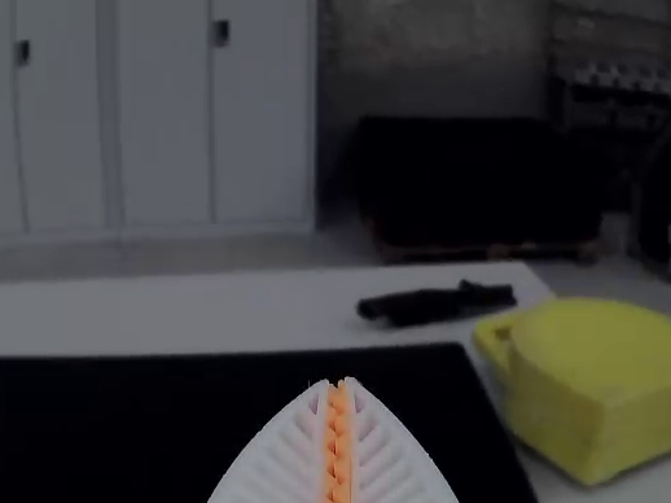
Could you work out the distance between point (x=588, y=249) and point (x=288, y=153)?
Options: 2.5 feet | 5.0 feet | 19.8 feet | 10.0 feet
5.0 feet
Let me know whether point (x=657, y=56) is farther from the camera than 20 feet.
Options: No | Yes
No
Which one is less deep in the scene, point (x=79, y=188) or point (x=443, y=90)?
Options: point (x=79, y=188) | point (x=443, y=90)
point (x=79, y=188)
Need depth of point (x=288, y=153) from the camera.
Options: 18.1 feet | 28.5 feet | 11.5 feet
11.5 feet
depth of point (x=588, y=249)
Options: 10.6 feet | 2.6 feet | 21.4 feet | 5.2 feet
10.6 feet
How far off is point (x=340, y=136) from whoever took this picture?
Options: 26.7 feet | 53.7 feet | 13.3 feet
13.3 feet
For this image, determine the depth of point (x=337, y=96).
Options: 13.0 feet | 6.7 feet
13.0 feet
